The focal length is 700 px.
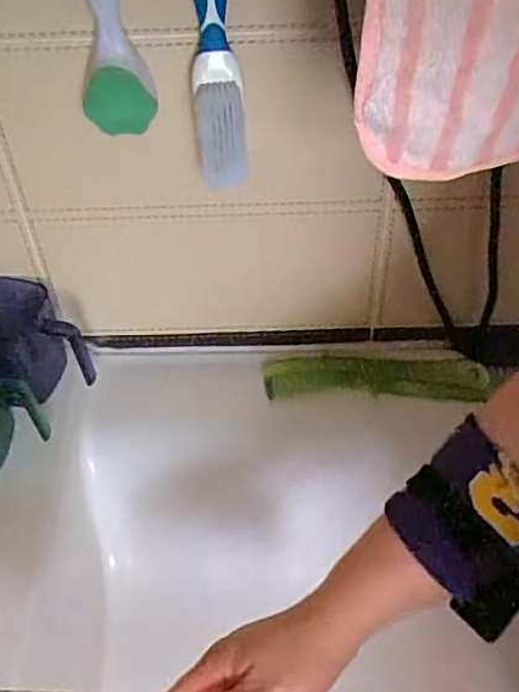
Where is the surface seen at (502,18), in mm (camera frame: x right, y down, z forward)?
(99, -133, 274)

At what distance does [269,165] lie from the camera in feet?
1.777

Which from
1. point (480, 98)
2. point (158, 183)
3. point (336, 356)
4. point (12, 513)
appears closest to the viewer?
point (480, 98)

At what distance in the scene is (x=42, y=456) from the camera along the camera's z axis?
0.622 meters

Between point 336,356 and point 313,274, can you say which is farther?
point 336,356

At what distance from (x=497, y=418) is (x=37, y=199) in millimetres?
390

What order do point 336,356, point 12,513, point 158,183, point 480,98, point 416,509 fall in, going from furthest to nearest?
point 336,356, point 12,513, point 158,183, point 416,509, point 480,98

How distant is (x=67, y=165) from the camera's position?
0.546 m

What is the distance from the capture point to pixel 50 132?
1.719 feet

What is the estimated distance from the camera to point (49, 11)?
449 millimetres

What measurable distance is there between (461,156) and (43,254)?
0.397 meters

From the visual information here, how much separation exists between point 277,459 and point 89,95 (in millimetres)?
363

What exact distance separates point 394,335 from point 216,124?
1.043 ft

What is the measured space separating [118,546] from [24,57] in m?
0.417

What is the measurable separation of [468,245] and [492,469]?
0.790 ft

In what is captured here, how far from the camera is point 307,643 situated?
1.433ft

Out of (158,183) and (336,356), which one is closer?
(158,183)

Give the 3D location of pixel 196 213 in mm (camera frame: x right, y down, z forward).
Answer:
(-52, -110, 573)

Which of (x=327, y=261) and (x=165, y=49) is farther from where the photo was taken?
(x=327, y=261)

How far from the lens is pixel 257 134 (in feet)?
1.719

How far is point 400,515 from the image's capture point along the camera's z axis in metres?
0.454

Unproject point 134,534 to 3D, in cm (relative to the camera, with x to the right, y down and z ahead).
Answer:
(-11.2, 16.7, 64.6)

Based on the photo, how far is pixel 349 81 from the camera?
47.9 cm
